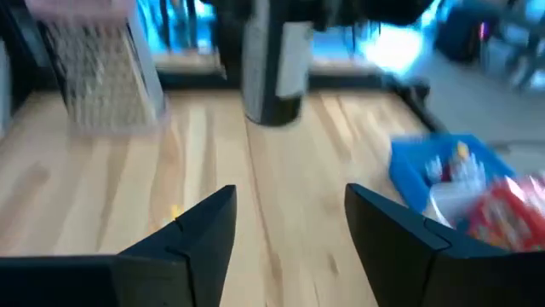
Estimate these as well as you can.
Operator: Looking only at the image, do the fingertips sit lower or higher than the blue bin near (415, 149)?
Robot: Lower
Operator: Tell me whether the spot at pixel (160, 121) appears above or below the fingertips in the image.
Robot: Above
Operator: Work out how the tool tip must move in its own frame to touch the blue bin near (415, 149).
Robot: 20.7 cm right, 8.7 cm down, 29.7 cm forward
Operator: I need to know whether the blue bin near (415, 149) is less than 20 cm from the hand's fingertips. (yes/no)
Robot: No
